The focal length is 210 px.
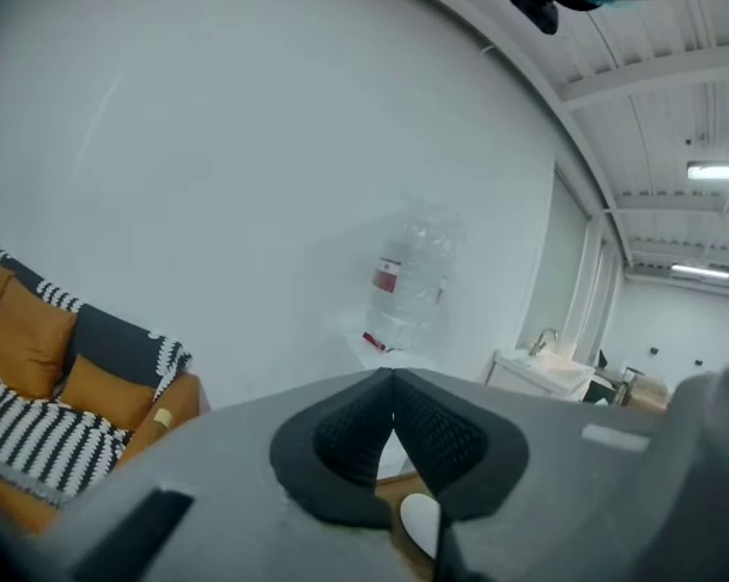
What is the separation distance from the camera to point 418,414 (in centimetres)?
9.0

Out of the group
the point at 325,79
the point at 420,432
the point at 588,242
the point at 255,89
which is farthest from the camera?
the point at 588,242

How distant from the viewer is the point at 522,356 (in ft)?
4.259

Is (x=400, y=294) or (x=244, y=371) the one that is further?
(x=244, y=371)

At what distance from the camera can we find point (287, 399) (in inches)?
3.46

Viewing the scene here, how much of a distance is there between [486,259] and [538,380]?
77.9cm

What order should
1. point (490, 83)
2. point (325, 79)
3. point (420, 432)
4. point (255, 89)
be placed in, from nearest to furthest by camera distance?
point (420, 432) < point (255, 89) < point (325, 79) < point (490, 83)

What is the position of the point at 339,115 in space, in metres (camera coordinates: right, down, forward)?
(-0.117, -0.679, 0.676)

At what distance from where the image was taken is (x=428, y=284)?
25.64 inches

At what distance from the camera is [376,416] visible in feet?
0.325

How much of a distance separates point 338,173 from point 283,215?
0.847ft

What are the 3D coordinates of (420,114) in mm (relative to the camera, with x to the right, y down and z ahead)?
(237, -814, 763)

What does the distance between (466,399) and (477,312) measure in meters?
1.189

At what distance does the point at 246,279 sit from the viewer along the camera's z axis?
0.725 metres

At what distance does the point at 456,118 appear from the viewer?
32.21 inches

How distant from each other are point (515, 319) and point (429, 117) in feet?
4.535

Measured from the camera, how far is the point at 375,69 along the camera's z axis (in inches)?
25.75

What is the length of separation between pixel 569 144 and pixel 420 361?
2.525 m

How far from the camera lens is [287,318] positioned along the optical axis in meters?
0.799

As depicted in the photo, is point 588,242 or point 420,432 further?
point 588,242

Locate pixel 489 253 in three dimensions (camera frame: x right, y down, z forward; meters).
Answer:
(0.693, -0.200, 1.049)

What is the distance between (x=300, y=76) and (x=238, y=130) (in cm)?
33.0
